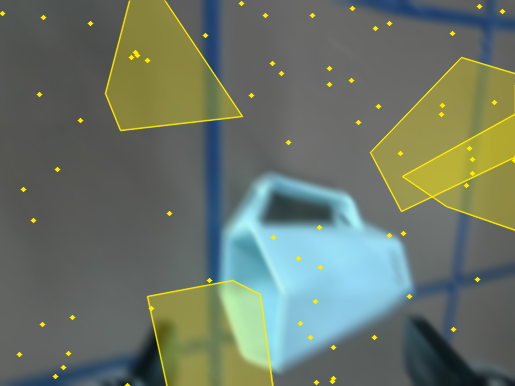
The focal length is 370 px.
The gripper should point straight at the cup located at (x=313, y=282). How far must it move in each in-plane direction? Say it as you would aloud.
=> Right by sixteen millimetres, up by six millimetres
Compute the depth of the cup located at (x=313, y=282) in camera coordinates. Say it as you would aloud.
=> One hundred ninety-eight millimetres
